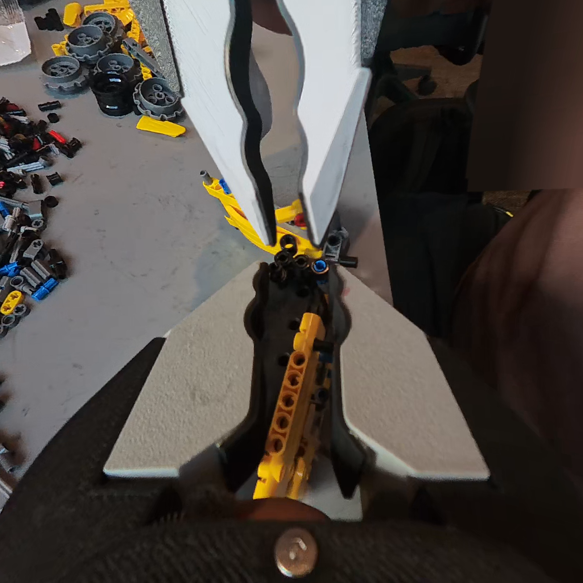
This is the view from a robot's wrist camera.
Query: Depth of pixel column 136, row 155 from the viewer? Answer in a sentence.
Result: The distance from the camera to pixel column 136, row 155 comes out to 29.0 centimetres.
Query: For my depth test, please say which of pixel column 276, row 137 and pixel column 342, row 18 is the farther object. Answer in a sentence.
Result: Of pixel column 276, row 137 and pixel column 342, row 18, the one farther from the camera is pixel column 276, row 137.
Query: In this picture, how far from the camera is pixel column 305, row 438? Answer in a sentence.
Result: Pixel column 305, row 438 lies at roughly 14.7 centimetres from the camera.
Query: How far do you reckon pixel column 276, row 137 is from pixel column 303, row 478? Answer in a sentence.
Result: distance from pixel column 276, row 137 to pixel column 303, row 478 is roughly 26.3 centimetres
